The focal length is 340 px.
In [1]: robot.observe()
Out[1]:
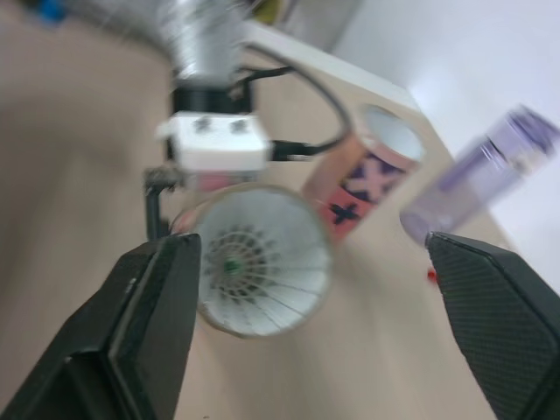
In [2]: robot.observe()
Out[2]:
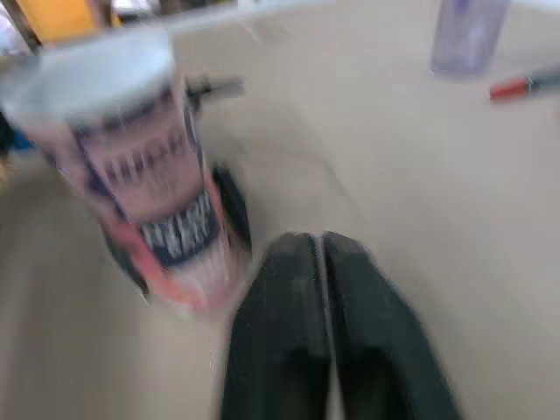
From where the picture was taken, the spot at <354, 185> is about 28.8 centimetres away.
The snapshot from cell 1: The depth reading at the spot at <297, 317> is 16.1 centimetres.
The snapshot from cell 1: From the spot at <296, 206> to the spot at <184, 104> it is 11.6 centimetres.
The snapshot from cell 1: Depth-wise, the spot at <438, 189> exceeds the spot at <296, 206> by 26.9 centimetres.
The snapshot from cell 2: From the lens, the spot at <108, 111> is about 11.7 centimetres away.
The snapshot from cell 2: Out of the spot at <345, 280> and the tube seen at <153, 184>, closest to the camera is the spot at <345, 280>.
